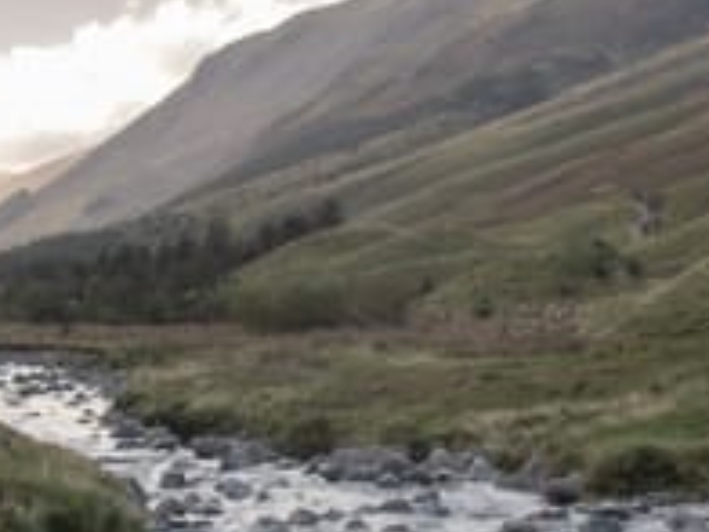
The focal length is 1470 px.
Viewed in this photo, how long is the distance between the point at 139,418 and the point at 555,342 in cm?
1940

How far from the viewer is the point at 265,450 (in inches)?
1976

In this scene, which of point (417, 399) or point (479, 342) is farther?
point (479, 342)

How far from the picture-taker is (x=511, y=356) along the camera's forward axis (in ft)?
211

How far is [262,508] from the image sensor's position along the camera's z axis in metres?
37.6

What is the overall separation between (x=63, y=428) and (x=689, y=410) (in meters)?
24.6

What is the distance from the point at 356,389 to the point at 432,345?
48.5ft

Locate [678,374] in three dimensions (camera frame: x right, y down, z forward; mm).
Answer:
(10892, 3706, 48681)

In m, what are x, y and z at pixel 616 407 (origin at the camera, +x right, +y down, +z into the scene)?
(8.23, 4.48, 45.70)

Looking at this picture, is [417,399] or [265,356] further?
[265,356]

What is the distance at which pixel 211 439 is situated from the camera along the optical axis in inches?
2075

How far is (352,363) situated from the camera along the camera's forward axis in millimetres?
68656

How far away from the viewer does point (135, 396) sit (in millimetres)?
67673

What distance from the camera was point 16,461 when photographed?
109 feet

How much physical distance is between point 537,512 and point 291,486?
9.10m

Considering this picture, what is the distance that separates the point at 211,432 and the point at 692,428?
21447 mm

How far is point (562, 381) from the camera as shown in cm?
5302

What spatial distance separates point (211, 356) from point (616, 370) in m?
32.6

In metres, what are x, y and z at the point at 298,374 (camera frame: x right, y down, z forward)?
(-2.34, 4.84, 67.02)

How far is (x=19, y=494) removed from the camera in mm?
29228
